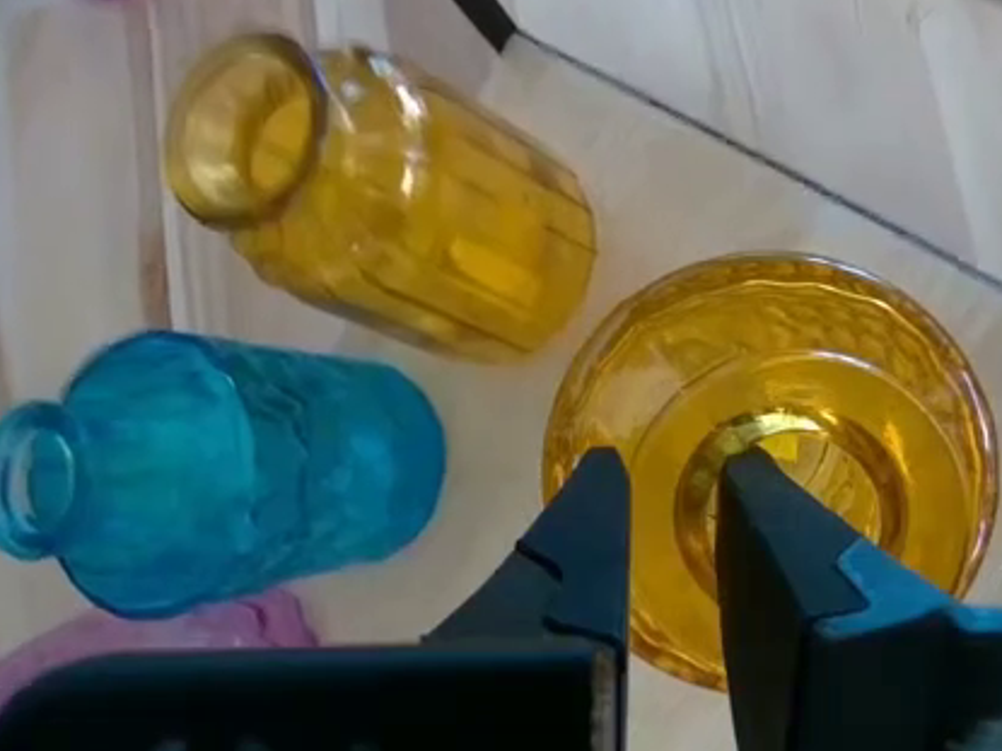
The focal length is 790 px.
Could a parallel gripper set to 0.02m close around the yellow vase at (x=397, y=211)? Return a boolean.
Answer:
false
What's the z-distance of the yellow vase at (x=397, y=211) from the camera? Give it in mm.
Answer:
153mm
